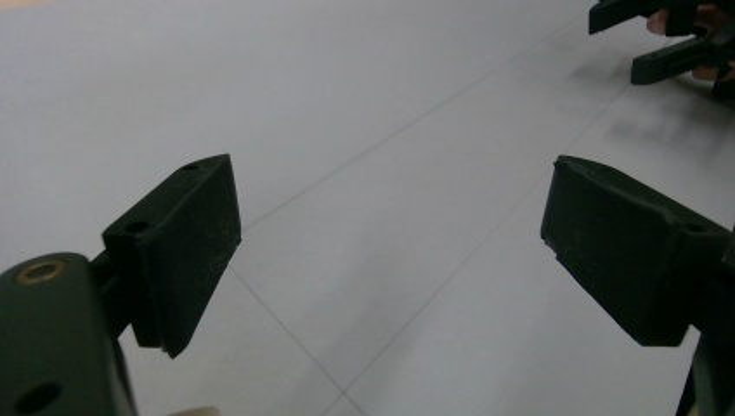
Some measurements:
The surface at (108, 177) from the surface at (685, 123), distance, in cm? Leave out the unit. 43.7
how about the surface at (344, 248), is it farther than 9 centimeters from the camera Yes.
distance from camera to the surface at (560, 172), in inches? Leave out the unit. 3.6
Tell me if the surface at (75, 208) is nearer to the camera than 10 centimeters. No.
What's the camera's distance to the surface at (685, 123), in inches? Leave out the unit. 12.7
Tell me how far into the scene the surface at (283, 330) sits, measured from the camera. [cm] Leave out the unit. 16.5
